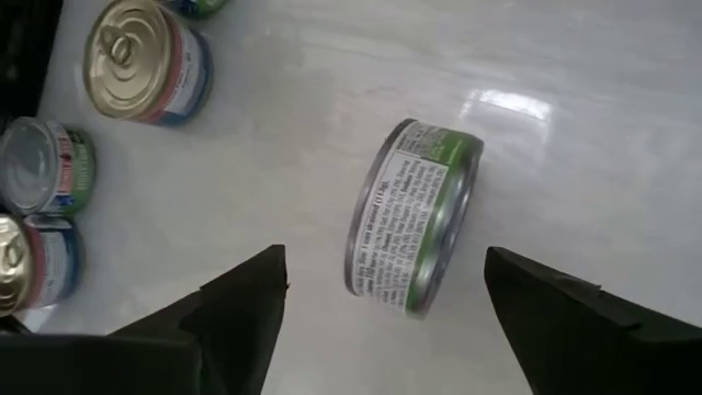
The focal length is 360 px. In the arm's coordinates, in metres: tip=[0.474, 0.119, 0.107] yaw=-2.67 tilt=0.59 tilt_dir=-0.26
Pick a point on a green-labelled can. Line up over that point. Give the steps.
Green-labelled can: at (415, 219)
Where the gripper would land: (413, 250)
Error right in the picture ≈ 0.000 m
Error up in the picture ≈ 0.011 m
Picture right, in the arm's axes = (cos(yaw), sin(yaw)) = (cos(-2.67), sin(-2.67)) = (-0.891, -0.454)
Picture up, in the arm's axes = (-sin(yaw), cos(yaw)) = (0.454, -0.891)
Move = error right · picture right + error up · picture up = 0.000 · (-0.891, -0.454) + 0.011 · (0.454, -0.891) = (0.005, -0.010) m
New position = tip + move = (0.474, 0.119) + (0.005, -0.010) = (0.479, 0.109) m
Length of the move = √(0.005² + (-0.010)²) = 0.011 m
Lined up before the move (within 0.02 m)? 0.011 < 0.02, so yes
